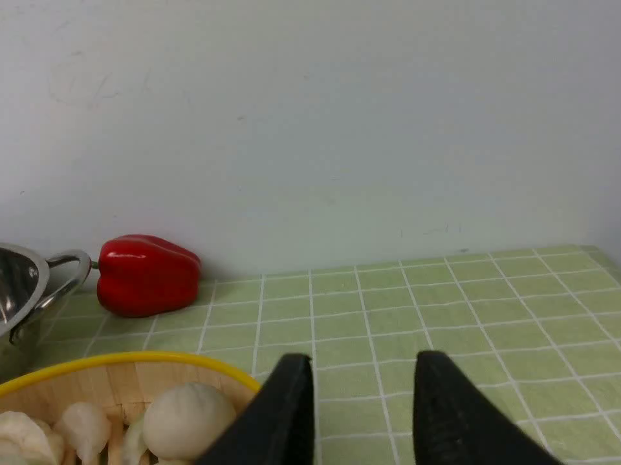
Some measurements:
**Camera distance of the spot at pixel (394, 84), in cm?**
~54.6 cm

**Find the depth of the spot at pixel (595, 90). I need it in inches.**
~21.8 in

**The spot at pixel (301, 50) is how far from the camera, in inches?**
~20.9 in

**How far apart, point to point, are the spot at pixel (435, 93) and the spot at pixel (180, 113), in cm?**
~23.7 cm

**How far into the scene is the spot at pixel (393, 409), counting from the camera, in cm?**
~40.7 cm

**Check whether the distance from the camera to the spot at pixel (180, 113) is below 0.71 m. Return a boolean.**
True

